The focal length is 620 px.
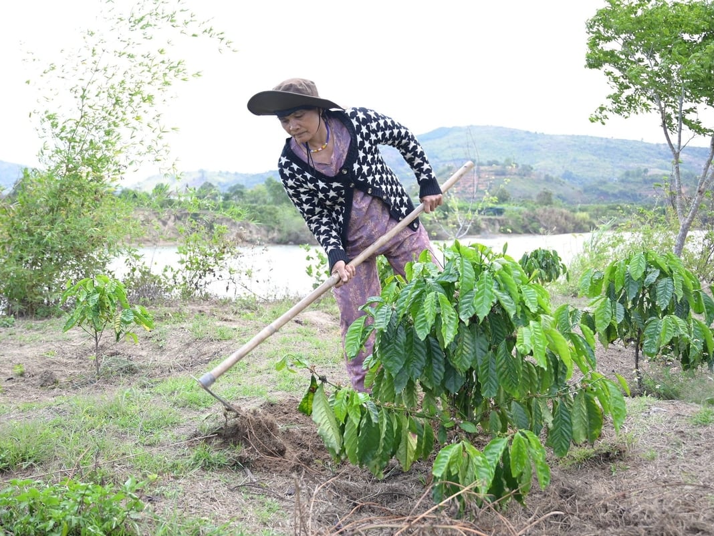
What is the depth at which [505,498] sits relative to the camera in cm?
212

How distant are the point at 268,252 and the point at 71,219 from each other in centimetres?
261

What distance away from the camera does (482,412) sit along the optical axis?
2376mm

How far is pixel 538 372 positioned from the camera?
2227 millimetres

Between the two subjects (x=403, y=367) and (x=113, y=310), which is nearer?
(x=403, y=367)

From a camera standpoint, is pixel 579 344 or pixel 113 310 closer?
pixel 579 344

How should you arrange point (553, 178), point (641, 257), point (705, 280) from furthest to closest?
point (553, 178)
point (705, 280)
point (641, 257)

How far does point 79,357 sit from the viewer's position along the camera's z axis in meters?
4.90

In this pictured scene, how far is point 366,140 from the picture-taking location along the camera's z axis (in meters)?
3.12

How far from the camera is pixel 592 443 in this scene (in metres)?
2.36

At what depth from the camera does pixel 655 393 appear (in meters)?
3.47

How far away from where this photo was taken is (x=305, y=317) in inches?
244

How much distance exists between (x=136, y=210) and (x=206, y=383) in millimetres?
5321

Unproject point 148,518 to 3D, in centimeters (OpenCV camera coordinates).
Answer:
(-75, 90, 223)

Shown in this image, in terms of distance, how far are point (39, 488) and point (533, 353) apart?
1972mm

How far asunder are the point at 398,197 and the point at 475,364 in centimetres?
134

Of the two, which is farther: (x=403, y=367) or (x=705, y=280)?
(x=705, y=280)

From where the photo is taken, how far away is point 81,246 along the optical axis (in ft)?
21.3

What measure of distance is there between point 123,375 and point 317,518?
8.54ft

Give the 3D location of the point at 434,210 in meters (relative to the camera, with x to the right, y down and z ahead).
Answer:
(0.43, -0.32, 3.45)

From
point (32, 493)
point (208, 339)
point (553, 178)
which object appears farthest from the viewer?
point (553, 178)

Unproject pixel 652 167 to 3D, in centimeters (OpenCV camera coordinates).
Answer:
(581, -197, 1219)

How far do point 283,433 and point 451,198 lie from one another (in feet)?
18.7
